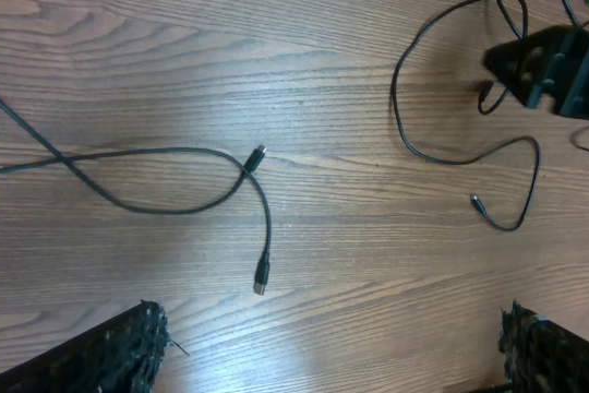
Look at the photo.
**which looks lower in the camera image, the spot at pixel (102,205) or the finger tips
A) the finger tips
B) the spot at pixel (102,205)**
A)

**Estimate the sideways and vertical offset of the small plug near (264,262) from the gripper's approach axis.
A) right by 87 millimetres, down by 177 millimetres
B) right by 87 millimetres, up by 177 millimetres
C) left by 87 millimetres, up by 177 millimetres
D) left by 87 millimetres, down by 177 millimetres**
D)

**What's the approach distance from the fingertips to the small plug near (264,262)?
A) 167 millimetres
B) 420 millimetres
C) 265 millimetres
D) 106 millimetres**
C)

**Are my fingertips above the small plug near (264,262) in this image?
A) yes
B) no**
B)

